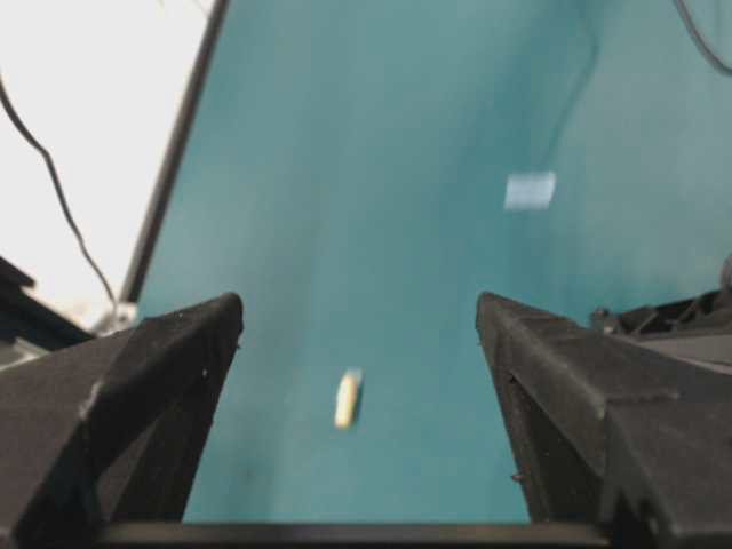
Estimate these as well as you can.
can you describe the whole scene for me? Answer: a dark gripper is held open above a teal surface, with a small pale yellowish piece lying between its fingers. there's a whitish patch further up, and a bright white area with a dark edge at the upper left. a few thin dark cables show near the edges.
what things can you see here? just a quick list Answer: two dark gripper fingers, a teal surface, a small pale yellowish piece, a whitish patch, dark cables
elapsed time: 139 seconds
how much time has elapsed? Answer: 139 seconds
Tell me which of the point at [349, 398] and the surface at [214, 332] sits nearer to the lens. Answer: surface at [214, 332]
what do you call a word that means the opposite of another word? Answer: an antonym
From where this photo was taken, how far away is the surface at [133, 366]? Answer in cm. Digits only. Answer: 10.7
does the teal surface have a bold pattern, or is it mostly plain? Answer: it's mostly plain, with no bold pattern on it.
